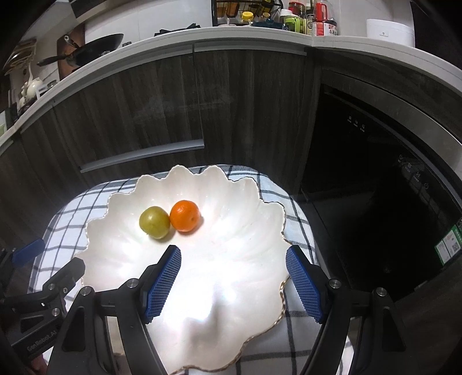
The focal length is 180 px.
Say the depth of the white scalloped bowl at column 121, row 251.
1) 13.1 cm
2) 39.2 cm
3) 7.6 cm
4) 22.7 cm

4

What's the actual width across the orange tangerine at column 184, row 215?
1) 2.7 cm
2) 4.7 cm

2

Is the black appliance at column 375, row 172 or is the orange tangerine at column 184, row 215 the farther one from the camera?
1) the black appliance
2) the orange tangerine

1

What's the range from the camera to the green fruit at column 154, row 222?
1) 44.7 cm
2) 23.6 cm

2

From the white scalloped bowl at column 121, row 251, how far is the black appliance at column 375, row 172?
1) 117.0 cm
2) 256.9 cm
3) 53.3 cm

3

